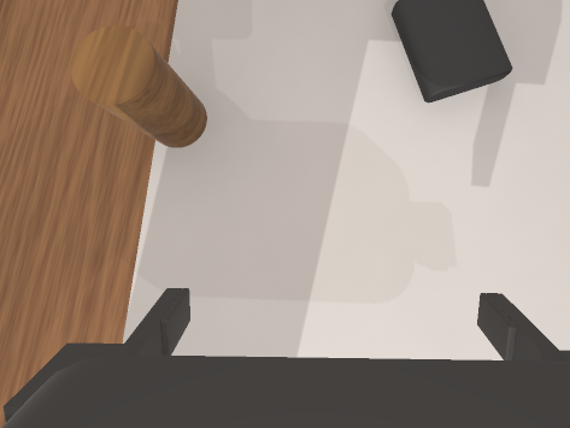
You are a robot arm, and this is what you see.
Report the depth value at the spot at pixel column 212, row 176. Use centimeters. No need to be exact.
19 cm
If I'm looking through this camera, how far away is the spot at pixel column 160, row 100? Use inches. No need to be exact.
6 in
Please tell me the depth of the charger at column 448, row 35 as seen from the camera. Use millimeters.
167 mm
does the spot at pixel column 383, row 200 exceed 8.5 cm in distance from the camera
yes
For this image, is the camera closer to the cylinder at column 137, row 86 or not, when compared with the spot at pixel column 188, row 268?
yes
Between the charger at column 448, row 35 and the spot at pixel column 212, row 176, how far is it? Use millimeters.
124 mm
